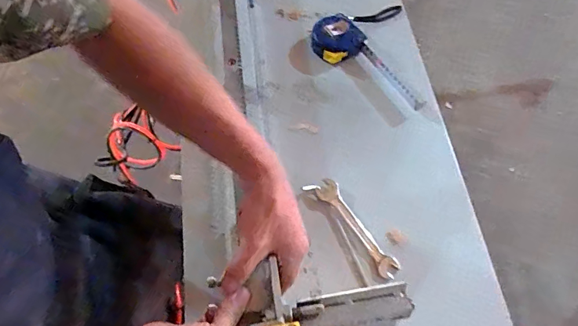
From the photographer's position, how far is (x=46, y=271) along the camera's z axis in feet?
1.123

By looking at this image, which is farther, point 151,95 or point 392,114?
point 392,114

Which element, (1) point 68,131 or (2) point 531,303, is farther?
(1) point 68,131

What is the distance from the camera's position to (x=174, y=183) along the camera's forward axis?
1490 millimetres

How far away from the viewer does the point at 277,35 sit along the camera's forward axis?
26.80 inches

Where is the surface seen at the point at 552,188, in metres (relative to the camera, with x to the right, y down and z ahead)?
(1.028, 0.098, 1.591)

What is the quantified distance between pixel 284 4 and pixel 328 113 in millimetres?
236

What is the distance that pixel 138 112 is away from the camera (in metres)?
1.402

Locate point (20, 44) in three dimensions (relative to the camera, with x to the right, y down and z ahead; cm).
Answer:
(-21.2, -9.3, 32.2)

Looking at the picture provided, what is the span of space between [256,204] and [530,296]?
51.64 inches

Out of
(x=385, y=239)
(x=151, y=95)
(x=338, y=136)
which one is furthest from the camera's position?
(x=338, y=136)

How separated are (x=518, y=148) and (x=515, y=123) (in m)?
0.098

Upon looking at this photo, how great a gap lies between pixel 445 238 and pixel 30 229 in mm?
476

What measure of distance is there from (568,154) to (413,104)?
1279 mm

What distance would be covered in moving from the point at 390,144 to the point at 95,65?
406mm

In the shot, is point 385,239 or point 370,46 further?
point 370,46

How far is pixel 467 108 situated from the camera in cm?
165.5

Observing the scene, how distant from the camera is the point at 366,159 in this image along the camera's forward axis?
1.952ft

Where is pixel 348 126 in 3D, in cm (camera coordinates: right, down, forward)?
(8.9, -5.5, 61.4)

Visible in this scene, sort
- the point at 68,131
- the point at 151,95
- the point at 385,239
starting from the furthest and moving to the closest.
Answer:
the point at 68,131 → the point at 385,239 → the point at 151,95

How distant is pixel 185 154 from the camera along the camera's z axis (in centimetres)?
57.4

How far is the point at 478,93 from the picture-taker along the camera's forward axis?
1.643 meters

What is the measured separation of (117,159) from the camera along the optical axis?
1156 millimetres
